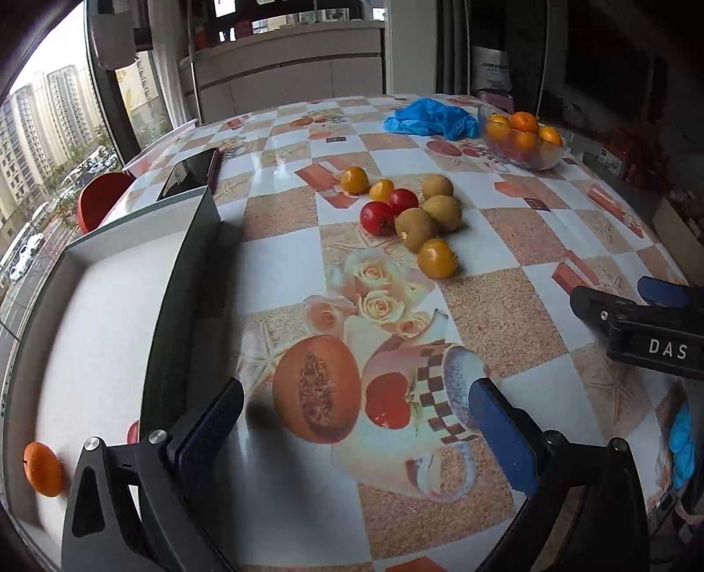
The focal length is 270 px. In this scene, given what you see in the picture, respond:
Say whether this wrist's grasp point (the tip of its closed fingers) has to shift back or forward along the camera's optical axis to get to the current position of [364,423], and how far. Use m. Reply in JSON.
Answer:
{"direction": "back", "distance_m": 0.022}

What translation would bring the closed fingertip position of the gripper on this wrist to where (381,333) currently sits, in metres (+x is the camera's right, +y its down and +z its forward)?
(0.014, -0.019, 0.005)

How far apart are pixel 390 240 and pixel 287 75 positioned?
154.1cm

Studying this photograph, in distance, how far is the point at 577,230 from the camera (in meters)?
0.18

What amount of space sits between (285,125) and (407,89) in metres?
1.23

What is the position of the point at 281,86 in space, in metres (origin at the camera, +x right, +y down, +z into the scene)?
(-0.407, -1.193, 1.117)

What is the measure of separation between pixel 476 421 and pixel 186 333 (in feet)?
0.50

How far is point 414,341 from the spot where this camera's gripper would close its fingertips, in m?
0.03

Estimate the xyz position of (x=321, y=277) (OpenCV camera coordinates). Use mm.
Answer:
(-20, -14, 160)

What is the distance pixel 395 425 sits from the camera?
108mm

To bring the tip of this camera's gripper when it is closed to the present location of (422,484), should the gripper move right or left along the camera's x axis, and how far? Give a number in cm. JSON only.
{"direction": "right", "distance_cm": 2.8}

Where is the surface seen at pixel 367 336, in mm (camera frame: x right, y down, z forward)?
(6, 18, 135)

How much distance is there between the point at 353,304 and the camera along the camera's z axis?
0.15 metres

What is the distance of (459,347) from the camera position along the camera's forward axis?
0.419 feet

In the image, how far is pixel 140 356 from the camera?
0.413 ft

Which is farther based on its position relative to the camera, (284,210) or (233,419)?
(284,210)

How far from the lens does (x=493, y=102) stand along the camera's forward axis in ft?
3.86

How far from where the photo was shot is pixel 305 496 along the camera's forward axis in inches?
3.53

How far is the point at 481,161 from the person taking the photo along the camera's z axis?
0.26 meters

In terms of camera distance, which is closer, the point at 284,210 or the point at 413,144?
the point at 284,210

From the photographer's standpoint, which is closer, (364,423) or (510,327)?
(364,423)

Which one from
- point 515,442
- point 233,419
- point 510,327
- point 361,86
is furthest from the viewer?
point 361,86

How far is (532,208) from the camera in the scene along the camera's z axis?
0.658 feet

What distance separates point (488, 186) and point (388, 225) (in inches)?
5.24

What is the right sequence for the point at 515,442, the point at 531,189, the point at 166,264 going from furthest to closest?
1. the point at 531,189
2. the point at 166,264
3. the point at 515,442

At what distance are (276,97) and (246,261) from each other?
1540 millimetres

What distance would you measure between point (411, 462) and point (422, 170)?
245 mm
